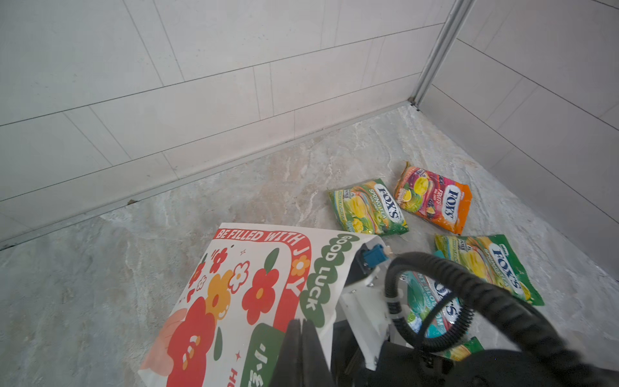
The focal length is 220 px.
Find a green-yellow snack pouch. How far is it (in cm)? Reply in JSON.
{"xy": [368, 213], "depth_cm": 46.0}
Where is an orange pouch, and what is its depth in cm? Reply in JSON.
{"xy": [428, 195], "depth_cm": 49.1}
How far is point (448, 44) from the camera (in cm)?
61.6
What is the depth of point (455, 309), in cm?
37.3
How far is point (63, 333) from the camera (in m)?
0.361
